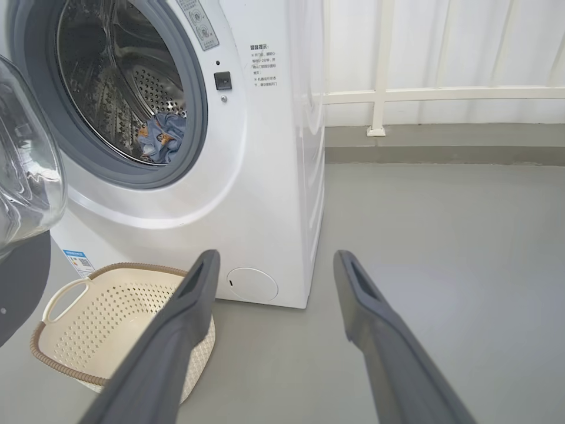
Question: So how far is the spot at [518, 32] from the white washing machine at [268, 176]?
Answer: 908 mm

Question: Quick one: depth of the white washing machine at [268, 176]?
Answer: 401 mm

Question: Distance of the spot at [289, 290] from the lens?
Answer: 529 mm

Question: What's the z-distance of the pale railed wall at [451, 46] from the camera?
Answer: 812 mm

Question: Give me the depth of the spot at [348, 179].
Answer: 919 mm

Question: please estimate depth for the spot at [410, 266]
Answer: 639 mm

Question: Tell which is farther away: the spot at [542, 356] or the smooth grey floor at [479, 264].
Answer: The smooth grey floor at [479, 264]

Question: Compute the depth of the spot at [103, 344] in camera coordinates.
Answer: 551 mm

